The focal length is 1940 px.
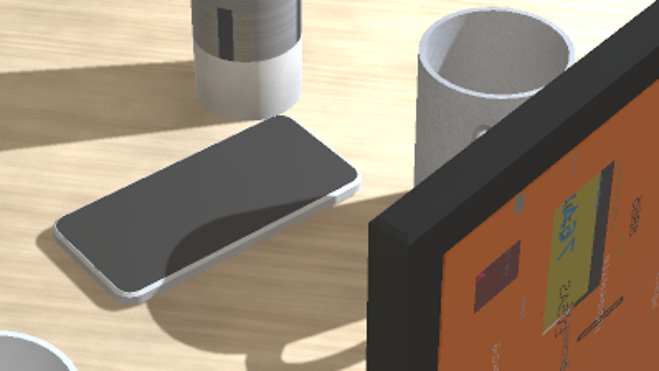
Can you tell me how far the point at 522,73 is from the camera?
3.191 ft

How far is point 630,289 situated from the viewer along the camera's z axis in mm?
373

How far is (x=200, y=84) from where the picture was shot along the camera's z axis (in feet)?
3.496

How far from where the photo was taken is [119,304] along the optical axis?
951mm

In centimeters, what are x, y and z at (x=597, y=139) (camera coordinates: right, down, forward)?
(4.6, -0.8, 33.2)

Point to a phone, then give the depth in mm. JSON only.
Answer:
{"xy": [205, 208], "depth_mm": 994}

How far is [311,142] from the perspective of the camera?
103.5 centimetres

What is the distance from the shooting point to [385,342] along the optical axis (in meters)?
0.313

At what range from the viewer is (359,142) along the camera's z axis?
41.28 inches

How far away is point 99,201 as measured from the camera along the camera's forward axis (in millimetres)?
997
